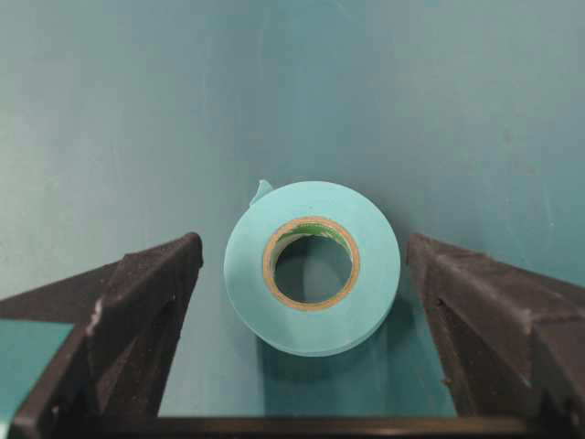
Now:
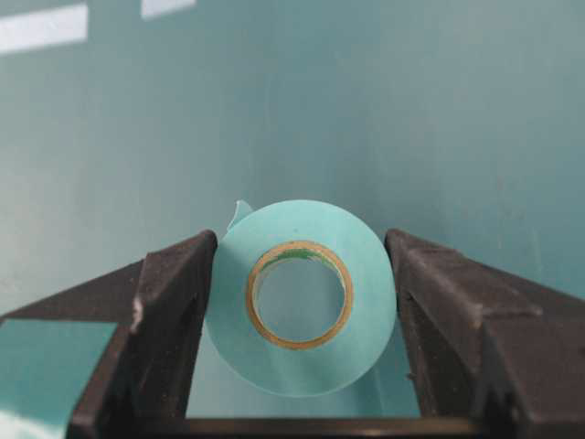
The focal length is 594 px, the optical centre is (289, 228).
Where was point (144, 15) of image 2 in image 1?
out of view
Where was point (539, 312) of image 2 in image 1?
on the gripper
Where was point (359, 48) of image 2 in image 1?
out of view
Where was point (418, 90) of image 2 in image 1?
[421, 35]
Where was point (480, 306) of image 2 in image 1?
on the gripper
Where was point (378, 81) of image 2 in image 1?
[379, 26]
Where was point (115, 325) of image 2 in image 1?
on the gripper
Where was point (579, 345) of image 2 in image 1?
on the gripper
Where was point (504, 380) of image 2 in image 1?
on the gripper
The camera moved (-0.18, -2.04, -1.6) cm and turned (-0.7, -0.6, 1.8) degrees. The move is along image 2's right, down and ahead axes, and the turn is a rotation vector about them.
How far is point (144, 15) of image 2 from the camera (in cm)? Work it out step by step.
In image 1: out of view, so can't triangulate
Depth by eye ≈ 25.9 cm
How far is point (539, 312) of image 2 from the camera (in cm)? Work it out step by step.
In image 1: it moves with the camera, so can't triangulate
Depth by eye ≈ 9.4 cm
